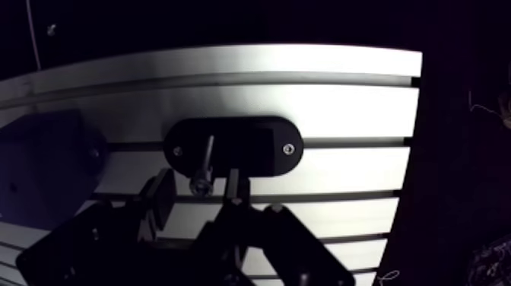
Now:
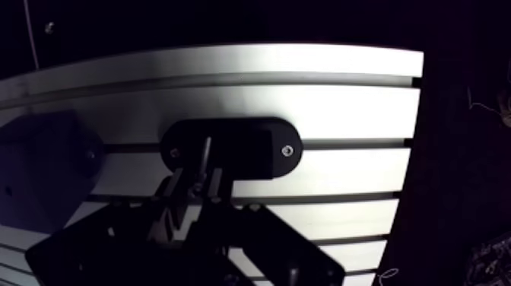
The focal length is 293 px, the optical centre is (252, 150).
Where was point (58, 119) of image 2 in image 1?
[62, 117]
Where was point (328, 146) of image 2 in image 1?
[328, 145]
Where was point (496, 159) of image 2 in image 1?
[497, 160]
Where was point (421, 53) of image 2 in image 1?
[420, 53]
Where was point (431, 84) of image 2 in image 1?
[431, 86]
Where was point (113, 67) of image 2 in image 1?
[117, 67]
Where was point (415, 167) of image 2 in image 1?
[415, 167]
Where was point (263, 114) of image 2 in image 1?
[264, 113]
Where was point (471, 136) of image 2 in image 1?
[471, 138]
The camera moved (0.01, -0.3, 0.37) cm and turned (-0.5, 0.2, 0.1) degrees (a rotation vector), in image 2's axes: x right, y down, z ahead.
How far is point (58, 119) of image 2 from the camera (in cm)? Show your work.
Same point in image 1: (62, 117)
Lens distortion: too large to triangulate
Estimated depth ≈ 18.6 cm
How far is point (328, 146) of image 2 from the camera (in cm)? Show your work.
Same point in image 1: (328, 145)
Lens distortion: small
Corrected for the turn = (328, 145) rotated by (0.5, -0.2, -0.1) degrees = (327, 142)
Shift in y = 142 − 146 = -4 px, too small to triangulate
Estimated depth ≈ 21.9 cm
